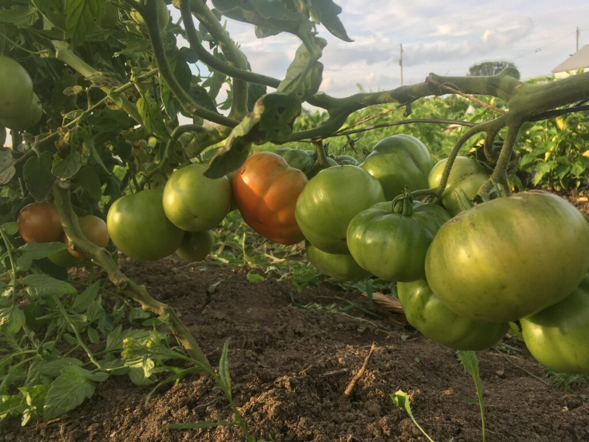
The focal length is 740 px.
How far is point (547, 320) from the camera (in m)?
0.491
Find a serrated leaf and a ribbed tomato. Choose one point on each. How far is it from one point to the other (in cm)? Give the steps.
Serrated leaf: pixel (255, 130), depth ≈ 49.6 cm
Ribbed tomato: pixel (269, 197), depth ≈ 63.0 cm
Gap across the image ≈ 4.0 cm
Depth gap = 63.0 − 49.6 = 13.4 cm
Total distance = √(gap across the image² + depth gap²) = √(4.0² + 13.4²) = 14.0 cm
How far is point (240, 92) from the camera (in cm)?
71.0
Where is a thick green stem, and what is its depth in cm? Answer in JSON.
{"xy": [118, 275], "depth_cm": 83.2}
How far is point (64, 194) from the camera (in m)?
0.920
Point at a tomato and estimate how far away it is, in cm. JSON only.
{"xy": [445, 320], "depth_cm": 52.4}
